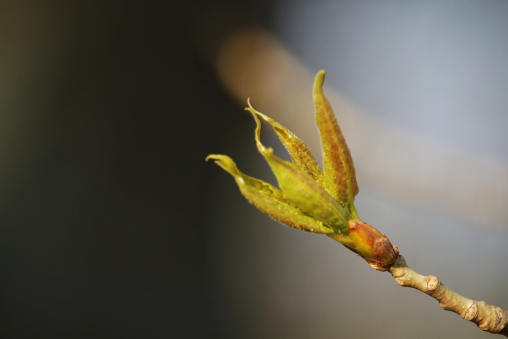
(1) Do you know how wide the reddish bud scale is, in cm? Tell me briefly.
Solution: The width across the reddish bud scale works out to 0.5 cm.
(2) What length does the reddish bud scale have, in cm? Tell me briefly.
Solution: The real-world length of the reddish bud scale comes to approximately 1.1 cm.
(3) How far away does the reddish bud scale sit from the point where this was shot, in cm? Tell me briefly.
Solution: The camera sees the reddish bud scale at a depth of 9.8 cm.
